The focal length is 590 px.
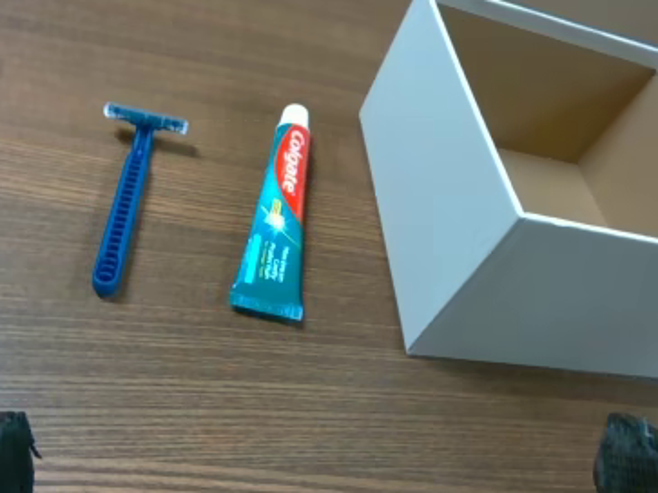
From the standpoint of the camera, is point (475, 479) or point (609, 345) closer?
point (475, 479)

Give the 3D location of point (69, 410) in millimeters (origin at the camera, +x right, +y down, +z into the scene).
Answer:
(-97, 61, 219)

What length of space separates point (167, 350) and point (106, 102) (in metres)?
0.162

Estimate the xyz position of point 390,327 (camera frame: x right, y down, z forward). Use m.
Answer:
(0.030, 0.040, 0.296)

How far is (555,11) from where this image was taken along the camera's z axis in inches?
25.67

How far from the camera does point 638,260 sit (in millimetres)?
241

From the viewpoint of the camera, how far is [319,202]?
33.6 cm

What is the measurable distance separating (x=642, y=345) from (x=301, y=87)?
0.854 feet

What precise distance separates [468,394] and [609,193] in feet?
0.711

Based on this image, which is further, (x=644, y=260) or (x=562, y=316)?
(x=562, y=316)

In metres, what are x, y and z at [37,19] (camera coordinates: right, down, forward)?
(-0.181, -0.141, 0.357)

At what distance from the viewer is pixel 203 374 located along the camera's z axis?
24.7cm

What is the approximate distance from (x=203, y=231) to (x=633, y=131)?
11.89 inches

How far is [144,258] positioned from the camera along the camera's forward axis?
27.3 centimetres

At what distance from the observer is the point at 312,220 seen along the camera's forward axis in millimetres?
325

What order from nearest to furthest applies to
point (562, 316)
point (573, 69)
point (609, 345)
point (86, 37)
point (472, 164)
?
point (472, 164) < point (562, 316) < point (609, 345) < point (86, 37) < point (573, 69)

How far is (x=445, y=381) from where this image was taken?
0.286 m

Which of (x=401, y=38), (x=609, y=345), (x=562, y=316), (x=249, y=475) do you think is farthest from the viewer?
(x=401, y=38)

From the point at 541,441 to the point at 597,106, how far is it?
24.7 cm

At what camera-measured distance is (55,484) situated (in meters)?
0.202

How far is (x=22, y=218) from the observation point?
265 millimetres

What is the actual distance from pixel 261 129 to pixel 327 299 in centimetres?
12.6

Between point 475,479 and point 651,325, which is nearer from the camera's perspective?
point 475,479
